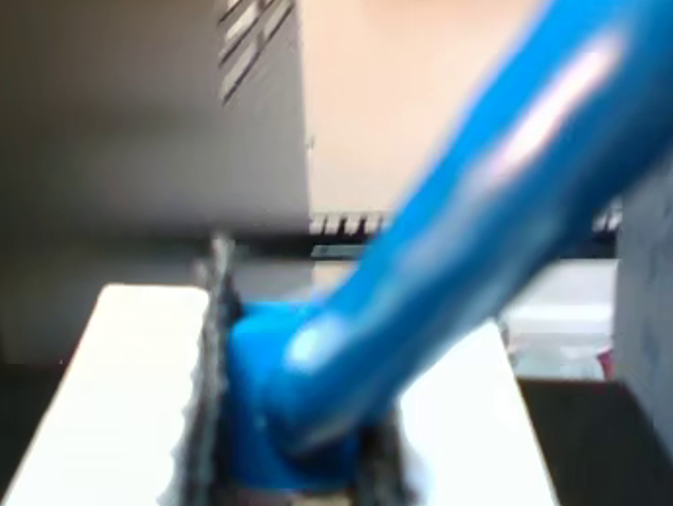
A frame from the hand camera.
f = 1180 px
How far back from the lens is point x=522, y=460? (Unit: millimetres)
around 84 mm

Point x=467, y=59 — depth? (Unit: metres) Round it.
around 2.25 m

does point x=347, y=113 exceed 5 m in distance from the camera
no

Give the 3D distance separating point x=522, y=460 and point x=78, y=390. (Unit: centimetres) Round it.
around 3 cm

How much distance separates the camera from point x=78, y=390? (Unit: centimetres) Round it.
around 9 cm

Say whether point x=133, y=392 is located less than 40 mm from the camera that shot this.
no

